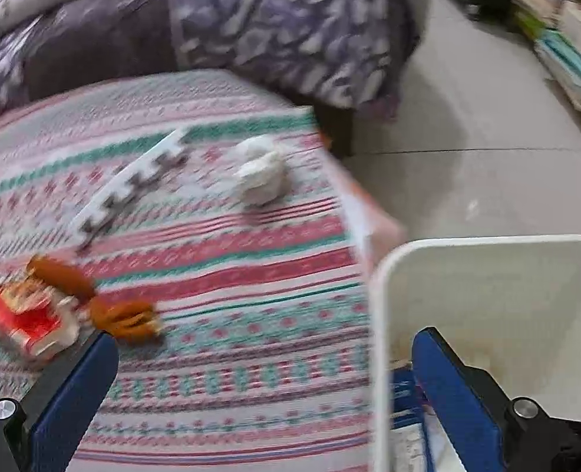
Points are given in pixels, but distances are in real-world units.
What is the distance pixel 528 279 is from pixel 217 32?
43.2 cm

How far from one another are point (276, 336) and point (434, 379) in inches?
5.33

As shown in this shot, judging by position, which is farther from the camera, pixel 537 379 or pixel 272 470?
pixel 537 379

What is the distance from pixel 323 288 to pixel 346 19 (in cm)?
32.1

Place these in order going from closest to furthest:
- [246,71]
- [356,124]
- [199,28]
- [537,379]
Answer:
[537,379], [199,28], [246,71], [356,124]

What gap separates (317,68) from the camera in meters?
0.407

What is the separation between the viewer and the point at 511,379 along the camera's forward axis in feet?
1.199

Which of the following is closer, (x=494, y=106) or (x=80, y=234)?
(x=80, y=234)

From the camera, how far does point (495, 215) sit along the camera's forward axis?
55.2cm

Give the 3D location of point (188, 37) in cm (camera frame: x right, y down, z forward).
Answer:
(-12.6, -25.3, 39.9)

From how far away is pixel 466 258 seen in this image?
24.5 cm

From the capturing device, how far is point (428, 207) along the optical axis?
573mm

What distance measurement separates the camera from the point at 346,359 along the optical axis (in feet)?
0.680

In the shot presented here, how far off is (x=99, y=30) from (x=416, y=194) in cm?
55.4

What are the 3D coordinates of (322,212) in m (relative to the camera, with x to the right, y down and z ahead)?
(0.023, -0.017, 0.267)

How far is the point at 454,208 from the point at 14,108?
0.745 m

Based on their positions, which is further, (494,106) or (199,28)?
(494,106)

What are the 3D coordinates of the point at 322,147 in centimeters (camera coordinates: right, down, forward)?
(2.9, -8.0, 31.9)

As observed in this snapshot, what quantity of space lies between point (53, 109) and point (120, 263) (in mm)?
302

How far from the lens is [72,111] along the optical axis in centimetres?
38.1

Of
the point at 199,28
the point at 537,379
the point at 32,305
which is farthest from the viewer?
the point at 199,28

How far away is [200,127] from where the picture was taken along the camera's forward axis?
32.1 cm

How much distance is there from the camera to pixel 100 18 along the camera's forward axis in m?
0.379
